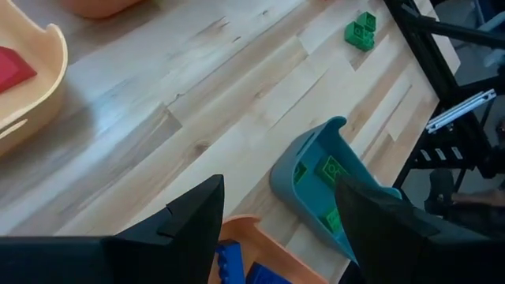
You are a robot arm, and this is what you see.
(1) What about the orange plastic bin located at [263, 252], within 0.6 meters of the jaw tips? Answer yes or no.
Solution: Yes
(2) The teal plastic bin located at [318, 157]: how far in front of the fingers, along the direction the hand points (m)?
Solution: 0.300 meters
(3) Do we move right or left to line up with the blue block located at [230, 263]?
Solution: Left
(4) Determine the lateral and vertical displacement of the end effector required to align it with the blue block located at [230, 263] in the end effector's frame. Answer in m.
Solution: Left: 0.039 meters and down: 0.180 meters
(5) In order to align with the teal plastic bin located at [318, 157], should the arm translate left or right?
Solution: Right
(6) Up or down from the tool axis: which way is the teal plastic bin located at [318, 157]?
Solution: Down
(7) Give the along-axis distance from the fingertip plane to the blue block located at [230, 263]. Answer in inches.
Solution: 5.5 inches
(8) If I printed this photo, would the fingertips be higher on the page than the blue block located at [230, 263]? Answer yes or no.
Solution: Yes
